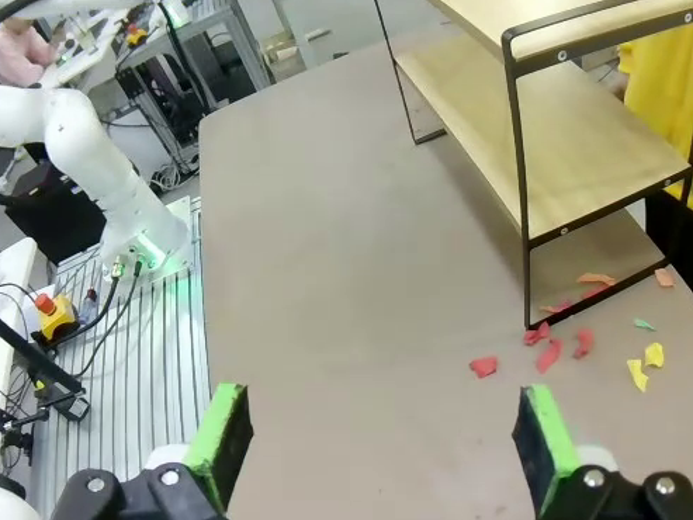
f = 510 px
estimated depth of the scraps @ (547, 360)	522 mm.
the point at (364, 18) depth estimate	2342 mm.
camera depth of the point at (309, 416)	574 mm.
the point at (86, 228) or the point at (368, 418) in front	The point at (368, 418).
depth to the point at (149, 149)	2518 mm.
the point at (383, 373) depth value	581 mm.
